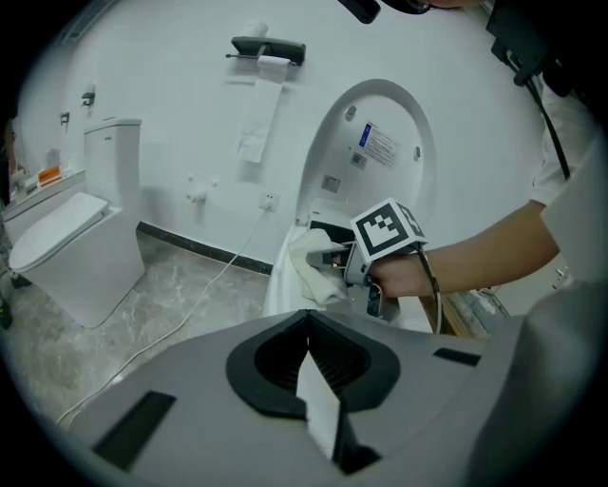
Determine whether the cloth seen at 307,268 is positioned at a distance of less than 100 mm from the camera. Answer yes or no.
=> no
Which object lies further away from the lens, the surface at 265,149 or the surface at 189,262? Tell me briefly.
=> It's the surface at 189,262.
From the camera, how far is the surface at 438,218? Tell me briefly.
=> Looks like 352 mm.
